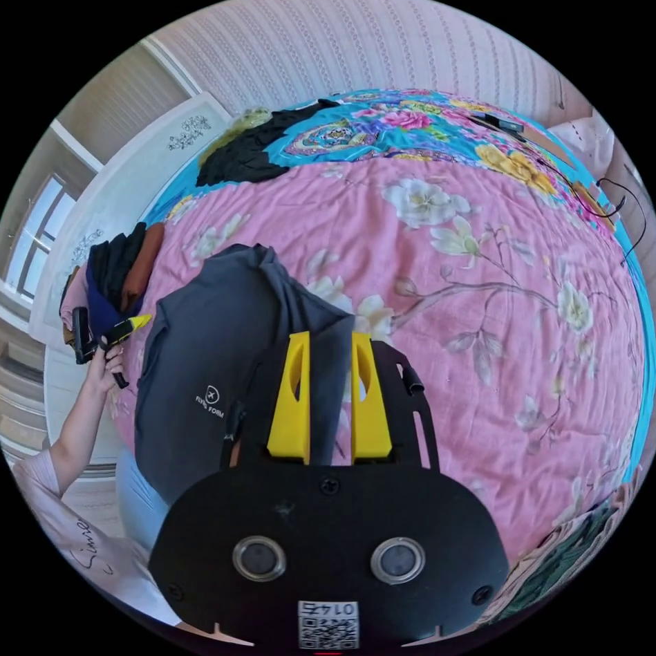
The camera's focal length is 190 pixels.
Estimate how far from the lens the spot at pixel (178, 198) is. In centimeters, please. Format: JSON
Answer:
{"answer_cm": 58.5}
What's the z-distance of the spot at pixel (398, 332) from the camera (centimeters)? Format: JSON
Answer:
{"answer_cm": 18.1}
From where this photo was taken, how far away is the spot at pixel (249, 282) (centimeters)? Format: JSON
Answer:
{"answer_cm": 25.2}
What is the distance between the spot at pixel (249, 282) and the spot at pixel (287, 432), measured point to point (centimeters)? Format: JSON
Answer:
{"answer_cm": 23.4}
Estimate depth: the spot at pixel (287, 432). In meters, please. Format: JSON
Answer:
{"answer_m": 0.063}
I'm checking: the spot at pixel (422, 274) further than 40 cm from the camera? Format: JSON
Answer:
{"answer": false}
